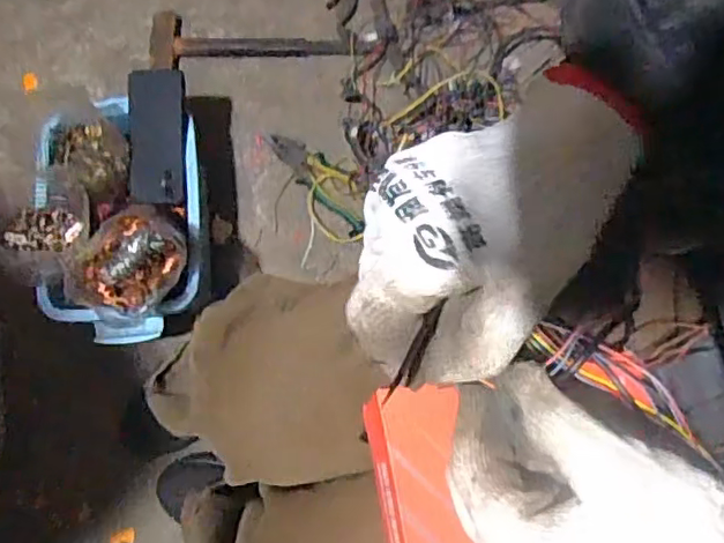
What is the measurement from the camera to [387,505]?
0.377 metres

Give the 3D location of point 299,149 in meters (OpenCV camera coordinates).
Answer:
(-0.087, -0.170, 0.941)

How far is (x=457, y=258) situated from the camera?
0.826 ft

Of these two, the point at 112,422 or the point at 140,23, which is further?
the point at 140,23

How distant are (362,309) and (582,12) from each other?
15.9 cm

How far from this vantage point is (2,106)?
0.951 m

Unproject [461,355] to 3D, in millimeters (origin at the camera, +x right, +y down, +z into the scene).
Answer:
(40, 34, 277)

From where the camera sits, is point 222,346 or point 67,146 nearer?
point 222,346

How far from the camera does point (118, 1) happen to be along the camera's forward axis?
3.122 feet

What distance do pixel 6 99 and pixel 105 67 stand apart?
0.491ft

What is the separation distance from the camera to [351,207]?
2.997ft

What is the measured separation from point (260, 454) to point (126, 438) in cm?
50.0

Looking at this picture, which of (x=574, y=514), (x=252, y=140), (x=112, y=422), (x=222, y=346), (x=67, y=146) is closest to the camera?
(x=574, y=514)

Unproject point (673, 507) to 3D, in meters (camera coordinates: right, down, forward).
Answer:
(0.111, 0.084, 0.246)

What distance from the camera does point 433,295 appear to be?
25.8 cm

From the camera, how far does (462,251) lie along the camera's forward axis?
0.251 metres

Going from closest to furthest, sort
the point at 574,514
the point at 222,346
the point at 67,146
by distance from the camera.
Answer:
the point at 574,514, the point at 222,346, the point at 67,146

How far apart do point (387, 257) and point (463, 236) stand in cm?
3.0

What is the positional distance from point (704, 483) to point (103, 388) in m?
0.770

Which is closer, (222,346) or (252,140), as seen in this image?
(222,346)

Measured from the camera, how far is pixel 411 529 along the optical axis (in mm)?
350

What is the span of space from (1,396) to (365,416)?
24.30 inches

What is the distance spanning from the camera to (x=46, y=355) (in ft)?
2.852
